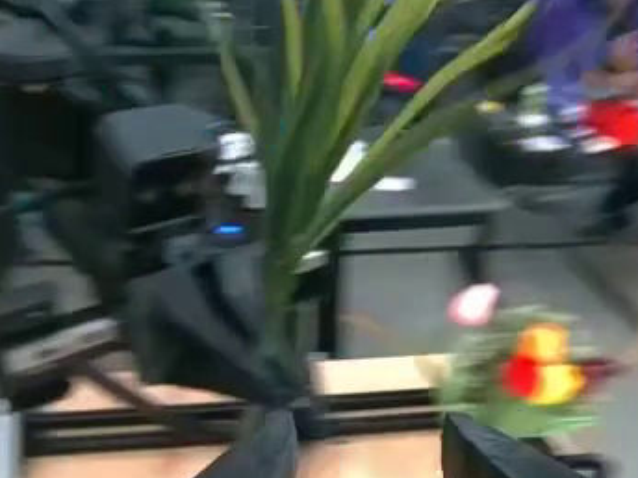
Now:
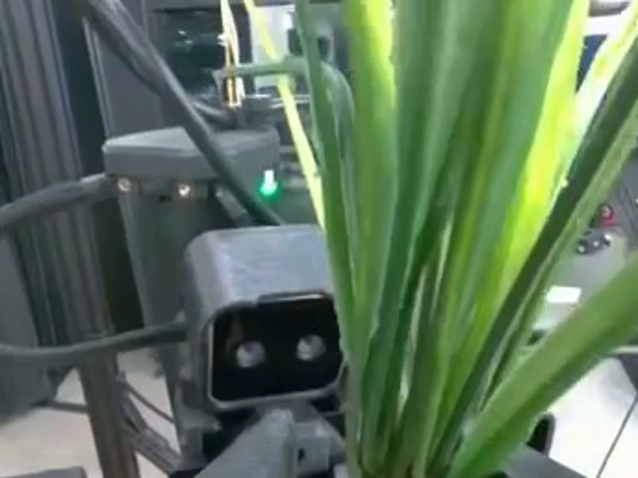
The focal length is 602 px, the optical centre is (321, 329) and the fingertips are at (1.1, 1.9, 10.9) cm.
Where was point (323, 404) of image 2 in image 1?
[196, 223]
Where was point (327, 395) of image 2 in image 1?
[198, 218]
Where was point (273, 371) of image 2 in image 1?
[163, 205]
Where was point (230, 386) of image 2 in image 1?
[140, 217]
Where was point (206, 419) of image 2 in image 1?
[125, 242]
